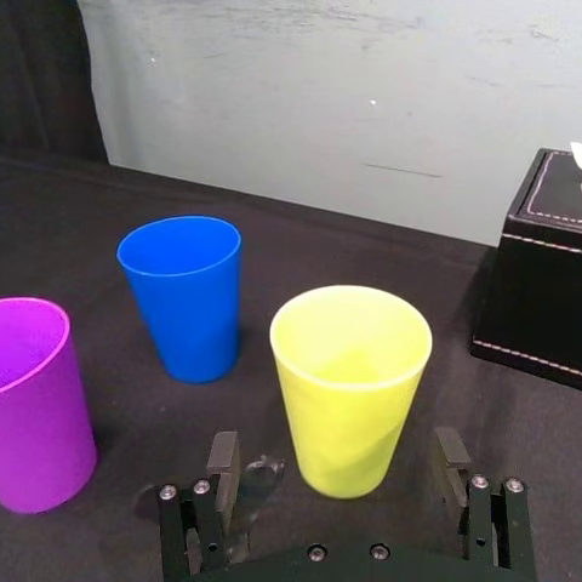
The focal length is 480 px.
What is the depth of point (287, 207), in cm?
47.3
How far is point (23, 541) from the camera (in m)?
0.202
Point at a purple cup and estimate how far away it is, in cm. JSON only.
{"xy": [4, 401], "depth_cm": 16.5}
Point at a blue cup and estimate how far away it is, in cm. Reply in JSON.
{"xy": [186, 295], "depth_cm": 23.2}
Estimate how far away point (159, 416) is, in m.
0.259
